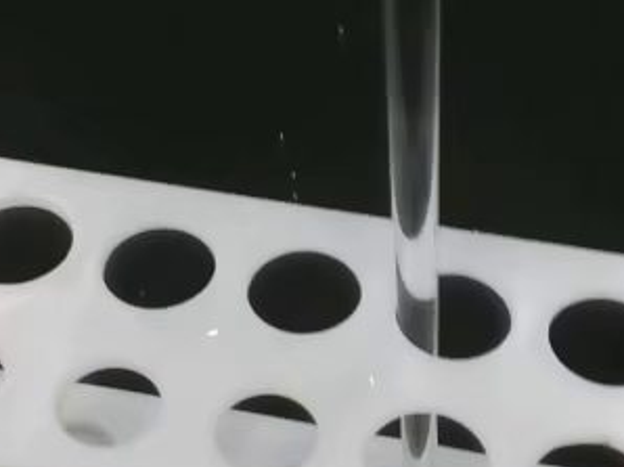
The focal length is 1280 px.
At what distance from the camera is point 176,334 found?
232 mm

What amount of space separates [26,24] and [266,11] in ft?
0.255

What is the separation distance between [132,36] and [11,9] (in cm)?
4.2

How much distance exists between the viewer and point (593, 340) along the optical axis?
34.0 centimetres

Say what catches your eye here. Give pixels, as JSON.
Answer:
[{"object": "clear glass rod", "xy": [411, 145]}]

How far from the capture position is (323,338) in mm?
231

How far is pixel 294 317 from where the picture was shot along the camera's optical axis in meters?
0.325

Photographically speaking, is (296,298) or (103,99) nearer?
(296,298)

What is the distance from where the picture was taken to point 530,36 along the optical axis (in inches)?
16.55

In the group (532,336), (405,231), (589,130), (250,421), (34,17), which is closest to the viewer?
(405,231)

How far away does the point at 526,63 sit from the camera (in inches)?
16.21

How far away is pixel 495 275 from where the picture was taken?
0.794 ft

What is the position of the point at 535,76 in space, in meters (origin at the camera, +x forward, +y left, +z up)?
(0.408, -0.070, 0.049)

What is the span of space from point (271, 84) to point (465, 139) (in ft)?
0.208

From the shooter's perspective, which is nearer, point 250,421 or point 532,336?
point 532,336

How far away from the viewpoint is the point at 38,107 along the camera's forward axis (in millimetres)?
396

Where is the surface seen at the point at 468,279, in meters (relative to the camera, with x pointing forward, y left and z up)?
(0.243, -0.030, -0.009)
